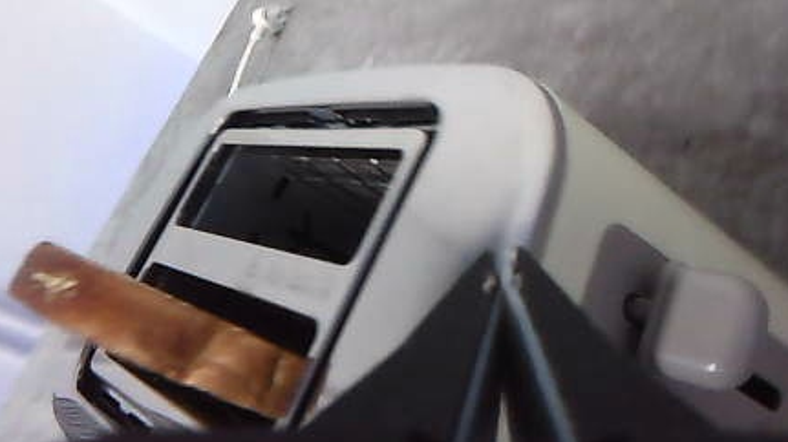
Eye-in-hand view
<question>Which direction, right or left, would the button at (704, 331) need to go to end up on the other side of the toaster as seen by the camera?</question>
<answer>Left.</answer>
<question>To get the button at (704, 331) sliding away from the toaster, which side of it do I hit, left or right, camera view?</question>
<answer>Left.</answer>
